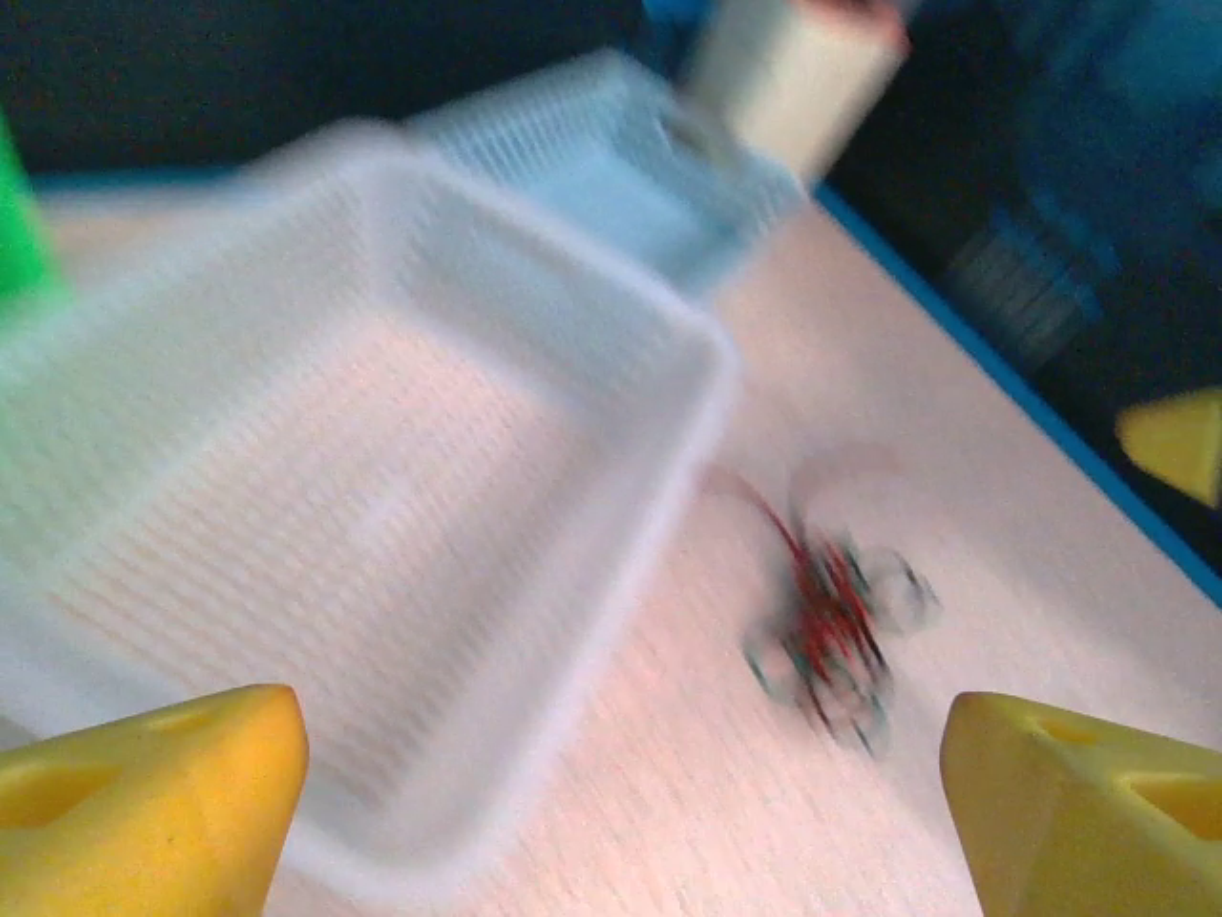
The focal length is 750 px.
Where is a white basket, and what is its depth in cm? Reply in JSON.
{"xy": [367, 453], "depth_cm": 42.4}
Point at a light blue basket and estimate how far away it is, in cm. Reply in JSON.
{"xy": [592, 138], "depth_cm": 70.0}
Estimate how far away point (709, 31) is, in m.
0.677
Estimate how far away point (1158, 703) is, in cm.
53.4
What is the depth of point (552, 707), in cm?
27.0
